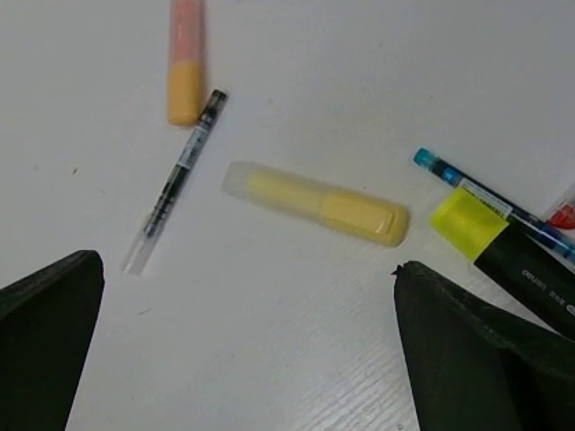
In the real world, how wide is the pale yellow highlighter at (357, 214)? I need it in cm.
2.4 cm
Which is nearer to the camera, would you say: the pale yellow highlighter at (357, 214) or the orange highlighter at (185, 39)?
the pale yellow highlighter
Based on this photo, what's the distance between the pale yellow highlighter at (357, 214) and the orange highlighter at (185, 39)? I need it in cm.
18.4 cm
